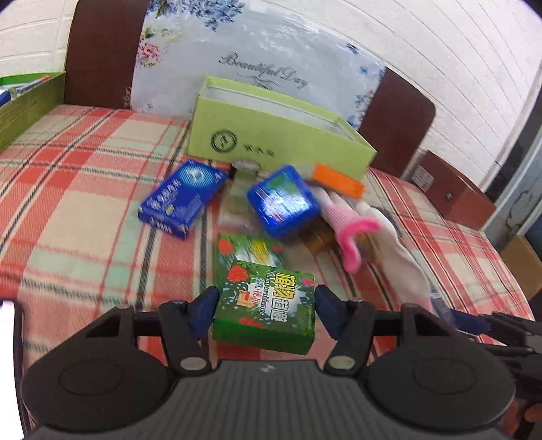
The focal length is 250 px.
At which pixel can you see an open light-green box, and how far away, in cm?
(271, 135), 32.3 cm

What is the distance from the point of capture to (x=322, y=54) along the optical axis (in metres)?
0.387

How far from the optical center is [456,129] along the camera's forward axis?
55.7 cm

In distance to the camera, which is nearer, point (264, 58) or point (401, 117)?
point (264, 58)

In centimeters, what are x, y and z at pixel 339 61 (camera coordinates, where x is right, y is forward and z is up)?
(14.1, 39.9, 32.9)

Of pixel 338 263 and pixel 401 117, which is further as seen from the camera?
pixel 401 117

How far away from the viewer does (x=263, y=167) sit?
0.357m

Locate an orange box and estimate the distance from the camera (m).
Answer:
(337, 181), 0.262 m

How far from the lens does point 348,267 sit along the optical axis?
0.634 ft

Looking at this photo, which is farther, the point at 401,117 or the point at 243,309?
the point at 401,117

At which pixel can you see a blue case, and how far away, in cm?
[283,200], 22.3 cm

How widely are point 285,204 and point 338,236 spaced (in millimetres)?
58

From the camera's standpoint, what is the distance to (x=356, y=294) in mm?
250

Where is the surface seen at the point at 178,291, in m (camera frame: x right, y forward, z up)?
(-0.071, 0.187, -0.050)

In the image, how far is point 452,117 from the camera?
52.9 cm

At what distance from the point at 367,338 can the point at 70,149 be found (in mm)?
376

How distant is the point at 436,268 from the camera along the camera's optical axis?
1.177 ft

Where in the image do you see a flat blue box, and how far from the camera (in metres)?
(183,198), 0.240 metres

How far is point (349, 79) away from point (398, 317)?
49.7 centimetres

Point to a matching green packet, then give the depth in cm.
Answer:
[249,252], 22.0 cm

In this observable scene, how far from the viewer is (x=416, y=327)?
76 millimetres

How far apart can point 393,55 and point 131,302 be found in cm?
63.2
